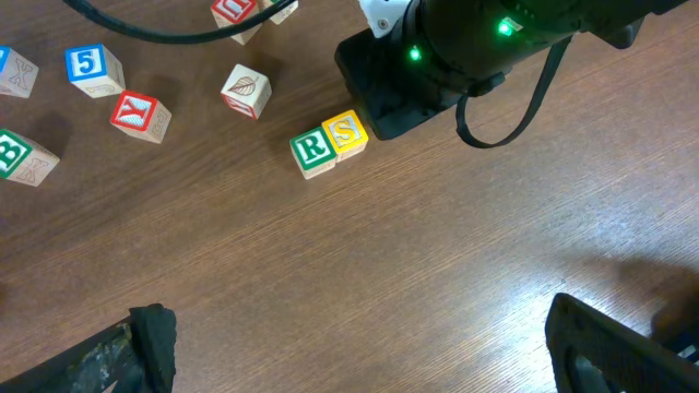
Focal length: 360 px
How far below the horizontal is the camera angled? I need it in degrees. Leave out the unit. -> 79
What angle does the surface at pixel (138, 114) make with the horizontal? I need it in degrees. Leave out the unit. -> 1
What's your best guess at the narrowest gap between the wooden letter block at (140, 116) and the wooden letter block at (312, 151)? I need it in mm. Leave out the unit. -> 110
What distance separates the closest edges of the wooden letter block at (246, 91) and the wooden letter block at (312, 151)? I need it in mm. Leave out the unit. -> 44
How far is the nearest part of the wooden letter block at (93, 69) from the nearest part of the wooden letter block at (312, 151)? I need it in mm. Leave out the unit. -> 158
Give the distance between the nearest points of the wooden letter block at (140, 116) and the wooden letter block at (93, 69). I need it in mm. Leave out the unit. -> 20
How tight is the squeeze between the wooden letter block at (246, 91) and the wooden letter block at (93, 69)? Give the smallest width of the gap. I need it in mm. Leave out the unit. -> 90
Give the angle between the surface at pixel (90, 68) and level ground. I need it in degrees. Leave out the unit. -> 2
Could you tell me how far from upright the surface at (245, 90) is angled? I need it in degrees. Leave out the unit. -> 89
